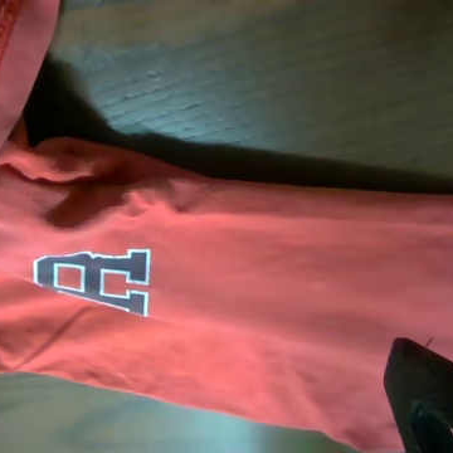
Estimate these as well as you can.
Q: What horizontal direction, left or right, takes the white letter near (97, 279) to the shirt near (312, 302) in this picture?
A: right
Q: would the gripper's fingertips end up beyond the shirt near (312, 302) after going 5 cm forward?
A: no
